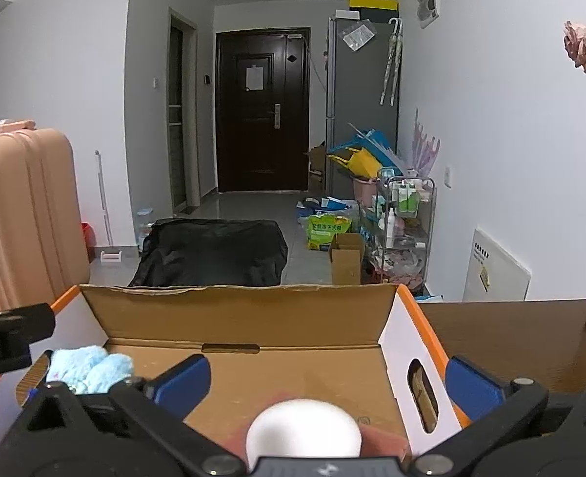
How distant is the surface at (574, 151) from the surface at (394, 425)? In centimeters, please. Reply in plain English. The direct distance between the surface at (394, 425) and the surface at (574, 151) works out to 81.3cm.
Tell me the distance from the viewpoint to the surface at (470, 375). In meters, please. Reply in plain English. Seen from the camera, the surface at (470, 375) lies at a depth of 0.104m.
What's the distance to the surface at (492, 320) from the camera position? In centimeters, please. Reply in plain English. The surface at (492, 320) appears at a camera distance of 37.7cm.
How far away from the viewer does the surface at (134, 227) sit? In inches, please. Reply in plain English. The range from the camera to the surface at (134, 227) is 103.6in.
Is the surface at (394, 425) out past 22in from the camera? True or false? False.
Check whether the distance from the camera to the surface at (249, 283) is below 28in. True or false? False.
